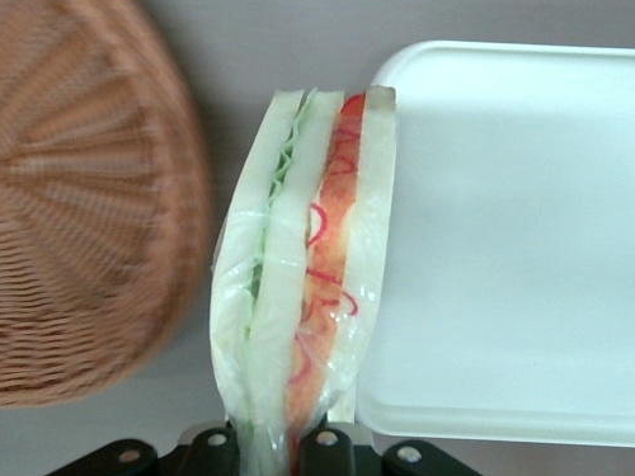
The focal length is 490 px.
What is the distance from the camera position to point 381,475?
108 mm

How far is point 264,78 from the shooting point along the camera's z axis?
0.275 metres

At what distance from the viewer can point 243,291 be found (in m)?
0.130

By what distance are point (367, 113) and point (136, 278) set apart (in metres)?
0.203

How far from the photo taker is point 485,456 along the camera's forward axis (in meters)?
0.374

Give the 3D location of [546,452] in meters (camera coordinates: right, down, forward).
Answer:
(0.175, 0.164, 0.370)

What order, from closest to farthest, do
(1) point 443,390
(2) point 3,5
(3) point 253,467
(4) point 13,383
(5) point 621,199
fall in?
(3) point 253,467 → (2) point 3,5 → (5) point 621,199 → (4) point 13,383 → (1) point 443,390

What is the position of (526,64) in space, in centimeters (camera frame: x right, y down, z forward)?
(11.3, -9.4, 26.4)

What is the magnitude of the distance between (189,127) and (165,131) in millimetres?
12

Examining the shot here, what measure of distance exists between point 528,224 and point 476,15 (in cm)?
12.4

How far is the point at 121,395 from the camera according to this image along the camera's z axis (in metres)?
0.368

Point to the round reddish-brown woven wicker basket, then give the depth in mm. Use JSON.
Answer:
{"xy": [34, 171], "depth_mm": 289}

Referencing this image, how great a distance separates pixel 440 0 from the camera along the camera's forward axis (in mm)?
256

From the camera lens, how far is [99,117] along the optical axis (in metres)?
0.274

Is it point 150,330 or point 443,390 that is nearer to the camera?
point 150,330

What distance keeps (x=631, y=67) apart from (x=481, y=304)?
16.0 cm

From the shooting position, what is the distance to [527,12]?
25.5 centimetres

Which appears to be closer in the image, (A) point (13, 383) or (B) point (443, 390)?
(A) point (13, 383)
